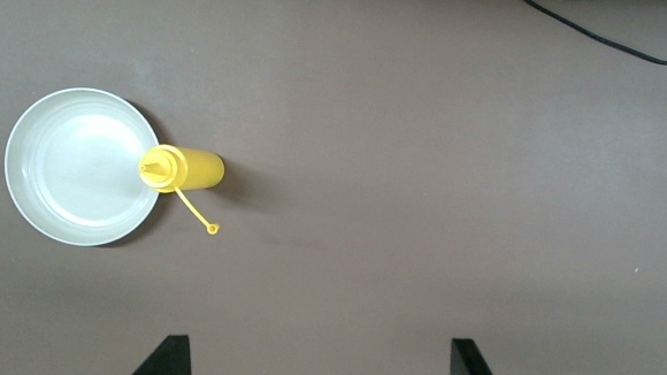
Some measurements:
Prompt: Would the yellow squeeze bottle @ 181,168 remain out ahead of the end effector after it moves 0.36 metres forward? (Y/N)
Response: N

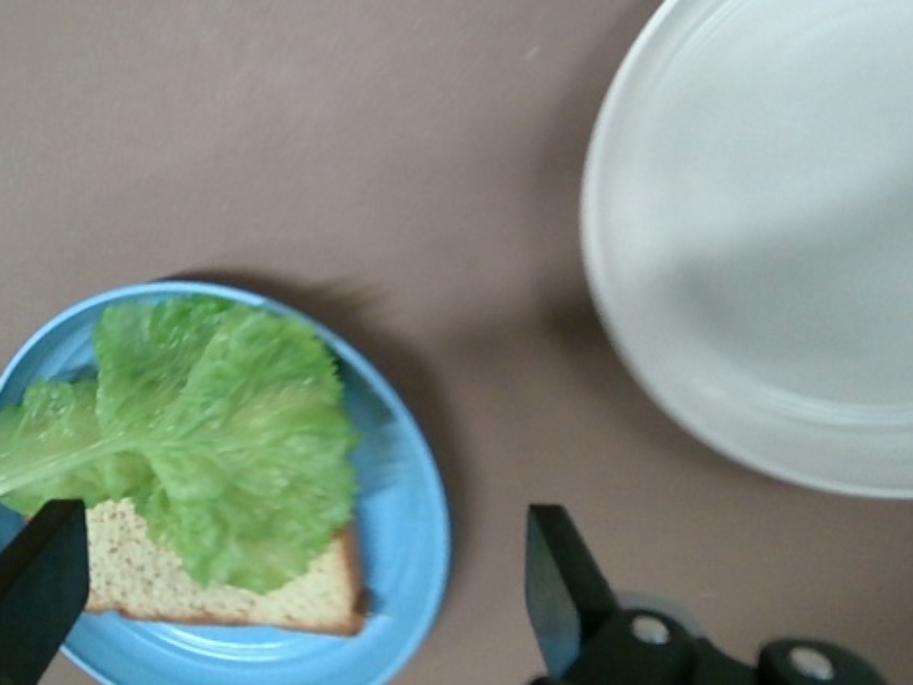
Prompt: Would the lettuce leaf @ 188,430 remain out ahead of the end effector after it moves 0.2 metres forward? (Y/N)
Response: N

